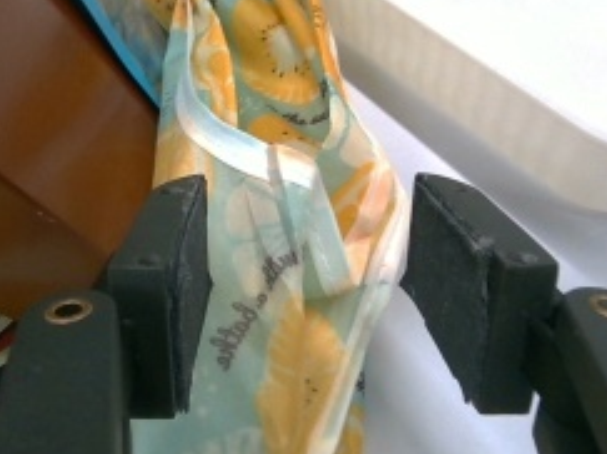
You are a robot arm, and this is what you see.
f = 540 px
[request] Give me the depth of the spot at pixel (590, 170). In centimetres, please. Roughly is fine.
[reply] 14 centimetres
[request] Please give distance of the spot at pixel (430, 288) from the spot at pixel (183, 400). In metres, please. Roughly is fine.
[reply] 0.05 metres
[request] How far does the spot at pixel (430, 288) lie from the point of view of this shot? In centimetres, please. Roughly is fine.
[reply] 10 centimetres
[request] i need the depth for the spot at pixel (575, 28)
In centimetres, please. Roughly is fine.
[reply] 19 centimetres
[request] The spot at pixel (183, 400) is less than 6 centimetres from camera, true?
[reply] nope
